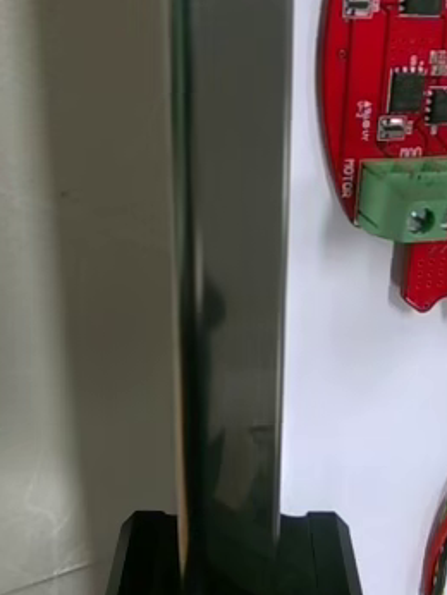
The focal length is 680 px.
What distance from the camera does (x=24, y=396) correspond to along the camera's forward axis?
3.95 inches

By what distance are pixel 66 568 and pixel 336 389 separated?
2.10 inches

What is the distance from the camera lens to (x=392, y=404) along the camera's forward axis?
0.416 feet

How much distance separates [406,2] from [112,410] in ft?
0.242

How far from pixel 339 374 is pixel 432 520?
4.7cm

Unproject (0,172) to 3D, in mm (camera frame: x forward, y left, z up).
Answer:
(85, 28, 16)

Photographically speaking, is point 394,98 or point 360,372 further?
point 360,372

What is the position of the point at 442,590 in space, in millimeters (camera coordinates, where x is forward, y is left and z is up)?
(151, -46, -61)

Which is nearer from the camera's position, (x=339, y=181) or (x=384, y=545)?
(x=339, y=181)

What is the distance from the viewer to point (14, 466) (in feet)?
0.345

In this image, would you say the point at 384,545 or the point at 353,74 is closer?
the point at 353,74

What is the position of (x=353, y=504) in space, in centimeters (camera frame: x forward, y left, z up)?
(13.5, -2.5, -3.9)

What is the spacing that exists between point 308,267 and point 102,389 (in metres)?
0.037

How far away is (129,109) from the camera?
8.8cm

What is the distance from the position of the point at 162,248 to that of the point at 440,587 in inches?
3.97

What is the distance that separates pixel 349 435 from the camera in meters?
0.127

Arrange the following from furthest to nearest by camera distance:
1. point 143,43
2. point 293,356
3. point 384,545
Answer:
1. point 384,545
2. point 293,356
3. point 143,43

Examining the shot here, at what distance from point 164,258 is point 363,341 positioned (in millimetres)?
40

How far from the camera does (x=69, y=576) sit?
119mm

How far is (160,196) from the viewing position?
0.313 ft

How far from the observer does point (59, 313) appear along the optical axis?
97 millimetres

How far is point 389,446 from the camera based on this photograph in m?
0.131

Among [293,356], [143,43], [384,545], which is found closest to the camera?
[143,43]
